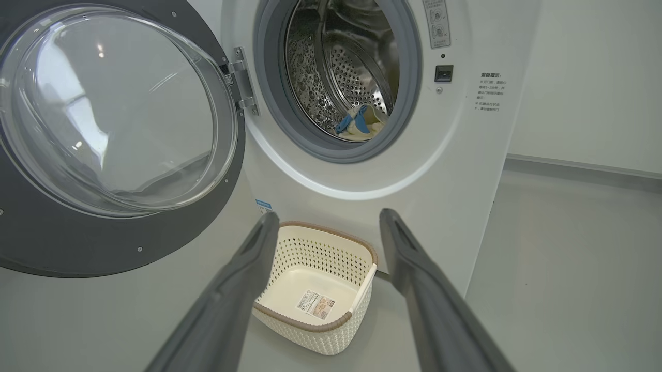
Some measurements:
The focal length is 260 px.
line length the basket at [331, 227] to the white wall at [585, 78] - 0.838m.
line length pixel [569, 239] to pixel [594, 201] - 0.239m.
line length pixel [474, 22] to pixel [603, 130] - 0.807m.
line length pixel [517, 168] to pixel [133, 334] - 1.298m.
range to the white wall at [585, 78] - 0.701m.
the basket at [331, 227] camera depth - 0.611m.
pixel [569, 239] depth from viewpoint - 0.652m.
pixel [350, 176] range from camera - 0.525m.
